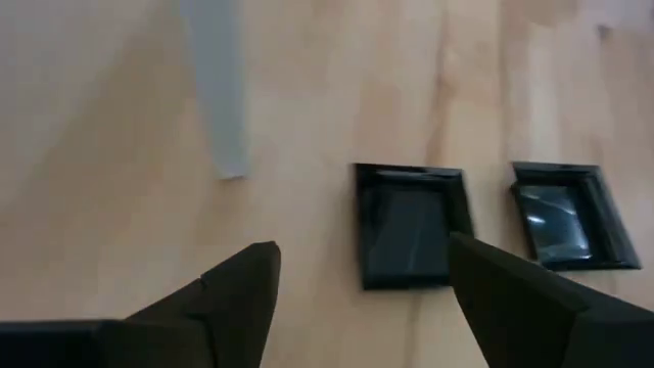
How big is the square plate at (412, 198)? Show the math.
Real size ~ 6.2 cm
Edges: (412, 167), (418, 286)
Size in the image = sqrt((418 - 412)**2 + (286 - 167)**2) = 119 px
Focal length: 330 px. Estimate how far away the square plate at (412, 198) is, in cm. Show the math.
Depth = focal length * real size / size in the image = 330 * 6.2 / 119 = 17.2 cm
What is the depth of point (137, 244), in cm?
14.7
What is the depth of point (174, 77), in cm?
18.4
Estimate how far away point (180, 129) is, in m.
0.17
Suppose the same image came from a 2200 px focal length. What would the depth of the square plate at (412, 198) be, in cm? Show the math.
Depth = focal length * real size / size in the image = 2200 * 6.2 / 119 = 114.6 cm
